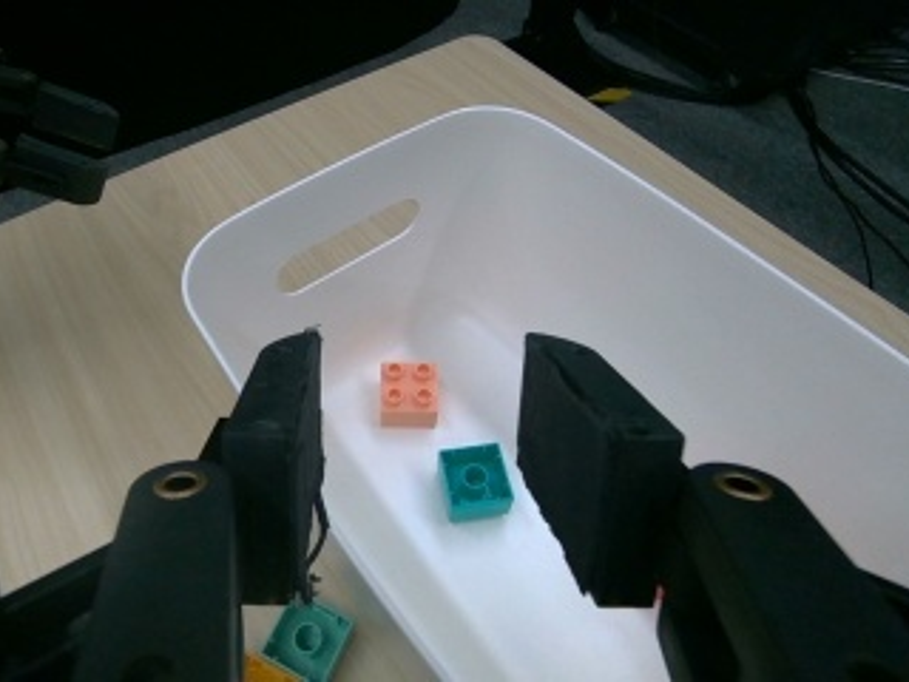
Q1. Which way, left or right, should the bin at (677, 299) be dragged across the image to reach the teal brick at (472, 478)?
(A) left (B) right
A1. (A)

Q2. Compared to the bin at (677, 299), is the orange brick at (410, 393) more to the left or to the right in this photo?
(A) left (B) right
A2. (A)

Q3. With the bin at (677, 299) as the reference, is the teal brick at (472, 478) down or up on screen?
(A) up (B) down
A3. (B)

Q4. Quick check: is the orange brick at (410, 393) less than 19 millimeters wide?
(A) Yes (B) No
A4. (B)

